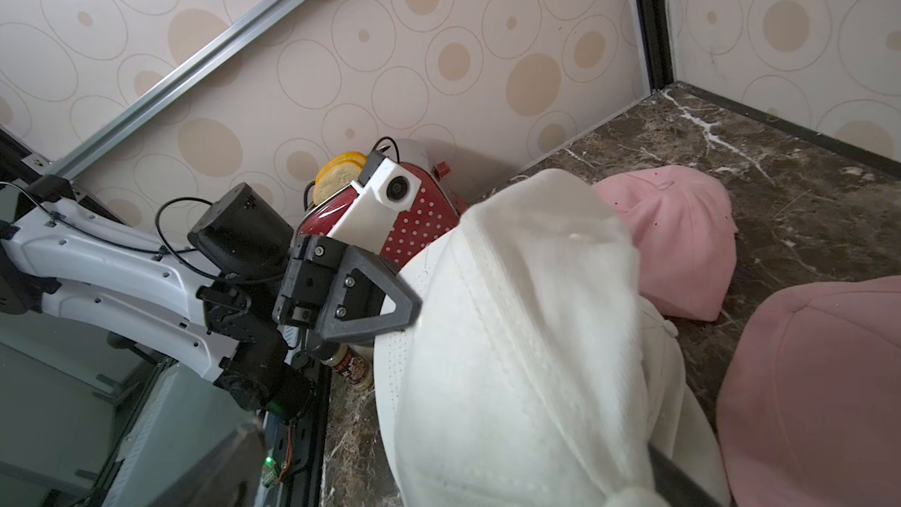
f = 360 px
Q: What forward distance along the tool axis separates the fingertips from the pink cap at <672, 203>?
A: 27.9 cm
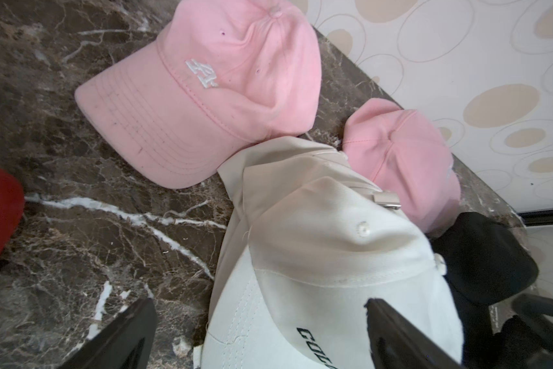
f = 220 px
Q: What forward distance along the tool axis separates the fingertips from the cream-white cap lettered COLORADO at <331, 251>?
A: 4.4 cm
